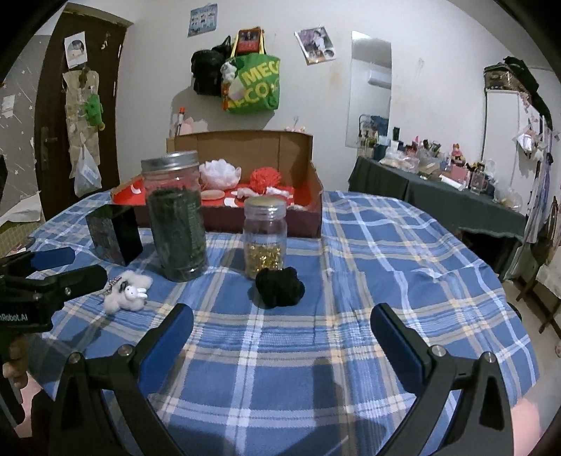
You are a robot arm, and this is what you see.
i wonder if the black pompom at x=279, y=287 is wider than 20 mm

yes

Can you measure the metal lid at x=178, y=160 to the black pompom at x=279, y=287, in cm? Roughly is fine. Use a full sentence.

The distance separating the metal lid at x=178, y=160 and the black pompom at x=279, y=287 is roughly 14 cm.

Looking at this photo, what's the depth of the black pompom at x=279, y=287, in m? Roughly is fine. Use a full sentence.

Along the camera's viewing axis, the black pompom at x=279, y=287 is 0.18 m out.

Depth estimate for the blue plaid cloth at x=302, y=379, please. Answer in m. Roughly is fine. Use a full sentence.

From where the picture was taken, the blue plaid cloth at x=302, y=379 is about 0.13 m away.

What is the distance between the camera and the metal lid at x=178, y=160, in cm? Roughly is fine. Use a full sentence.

The metal lid at x=178, y=160 is at a depth of 15 cm.

